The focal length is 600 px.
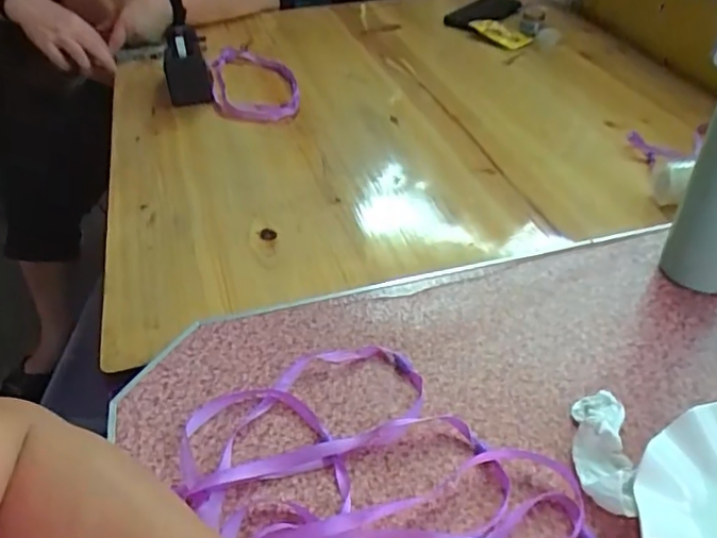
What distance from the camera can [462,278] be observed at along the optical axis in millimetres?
559

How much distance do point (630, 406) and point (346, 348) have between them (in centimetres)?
21.8

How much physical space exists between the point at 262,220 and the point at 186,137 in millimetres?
259

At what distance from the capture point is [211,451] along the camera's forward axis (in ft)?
1.395

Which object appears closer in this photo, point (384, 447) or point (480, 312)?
point (384, 447)

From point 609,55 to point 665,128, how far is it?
0.171m

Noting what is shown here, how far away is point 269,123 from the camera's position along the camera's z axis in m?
0.865

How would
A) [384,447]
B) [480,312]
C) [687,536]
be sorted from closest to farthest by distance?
[687,536] < [384,447] < [480,312]

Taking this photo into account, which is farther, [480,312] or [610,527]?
[480,312]

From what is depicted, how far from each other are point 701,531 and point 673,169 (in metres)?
0.393

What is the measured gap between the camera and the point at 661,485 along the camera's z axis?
376 millimetres

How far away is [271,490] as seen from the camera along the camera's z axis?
0.399 meters

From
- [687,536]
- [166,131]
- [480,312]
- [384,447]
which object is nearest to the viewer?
[687,536]

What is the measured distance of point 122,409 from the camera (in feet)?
1.480

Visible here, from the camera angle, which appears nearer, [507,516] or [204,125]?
[507,516]

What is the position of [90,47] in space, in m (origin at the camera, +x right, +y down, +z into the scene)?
(-0.450, -0.373, 1.009)

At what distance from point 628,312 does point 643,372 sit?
2.62 inches

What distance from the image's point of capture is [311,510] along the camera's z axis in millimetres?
384

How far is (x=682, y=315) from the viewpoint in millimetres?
502

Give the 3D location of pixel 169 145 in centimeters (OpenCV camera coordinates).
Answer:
(-26.5, -17.4, 84.1)

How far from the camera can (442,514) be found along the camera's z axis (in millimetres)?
384

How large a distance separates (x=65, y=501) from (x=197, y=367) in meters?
0.161

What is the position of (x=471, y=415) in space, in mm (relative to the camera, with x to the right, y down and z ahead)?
(83, 107, 438)
